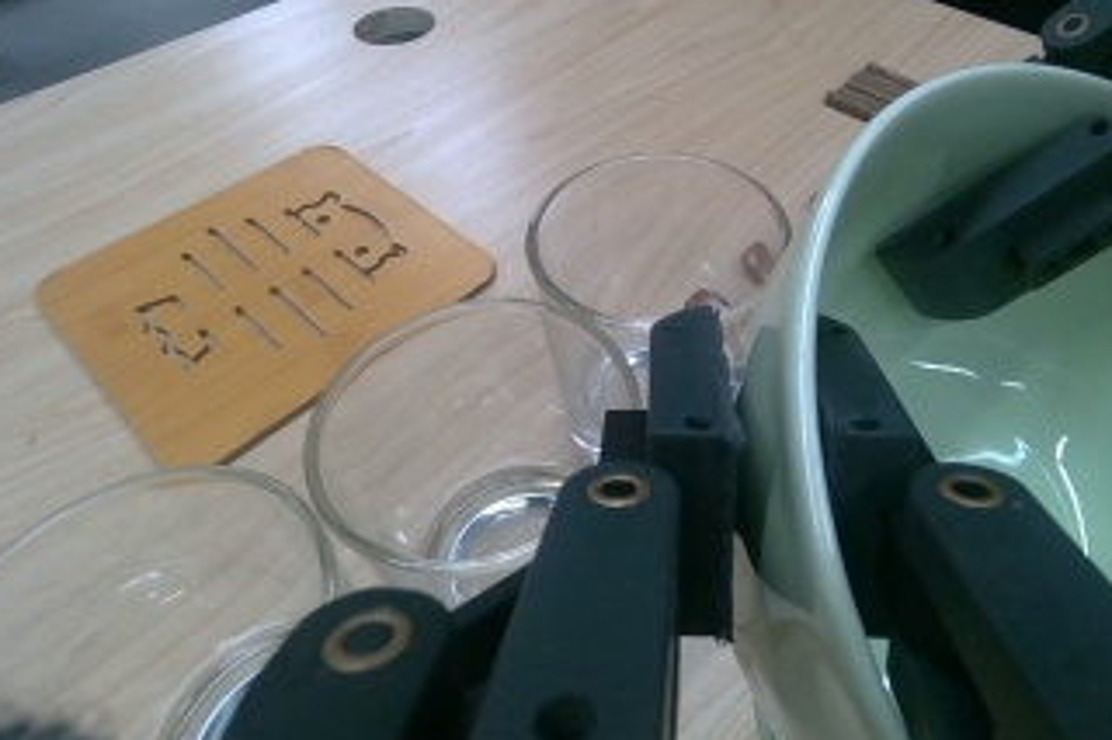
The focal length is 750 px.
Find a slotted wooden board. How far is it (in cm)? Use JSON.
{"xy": [213, 314], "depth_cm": 29.9}
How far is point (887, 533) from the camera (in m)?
0.073
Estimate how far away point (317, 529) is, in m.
0.150
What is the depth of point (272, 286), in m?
0.309
